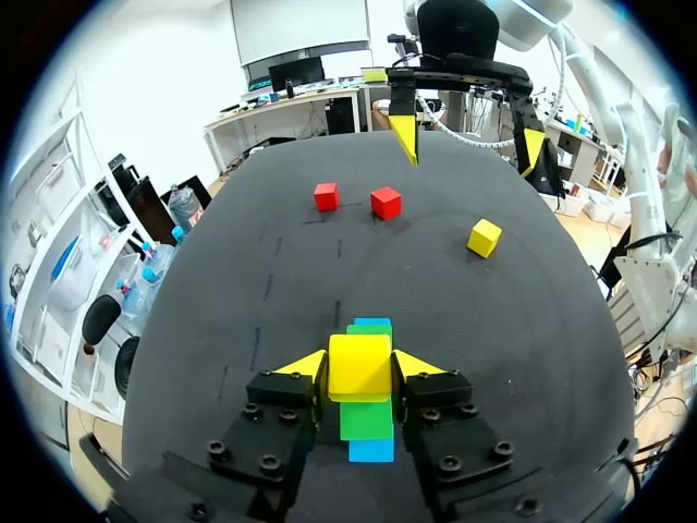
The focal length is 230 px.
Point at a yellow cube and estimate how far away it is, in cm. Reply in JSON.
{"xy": [359, 356], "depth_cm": 10.3}
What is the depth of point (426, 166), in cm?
40.9
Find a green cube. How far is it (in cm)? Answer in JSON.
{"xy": [364, 422], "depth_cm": 11.0}
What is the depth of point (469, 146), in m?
0.482
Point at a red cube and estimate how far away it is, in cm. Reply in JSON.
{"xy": [386, 201], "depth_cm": 28.9}
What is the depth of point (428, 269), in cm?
25.0
